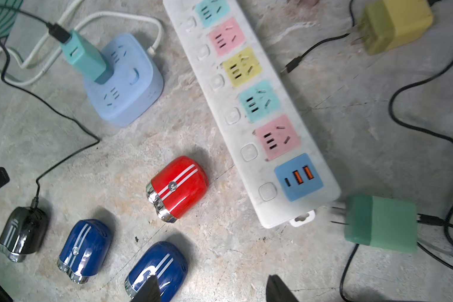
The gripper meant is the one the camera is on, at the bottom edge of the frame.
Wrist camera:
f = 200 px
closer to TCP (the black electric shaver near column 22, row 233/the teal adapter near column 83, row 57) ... the teal adapter
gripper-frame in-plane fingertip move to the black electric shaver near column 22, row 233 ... left 27.2 cm, down 11.1 cm
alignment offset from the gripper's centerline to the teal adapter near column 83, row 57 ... left 14.7 cm, up 9.7 cm
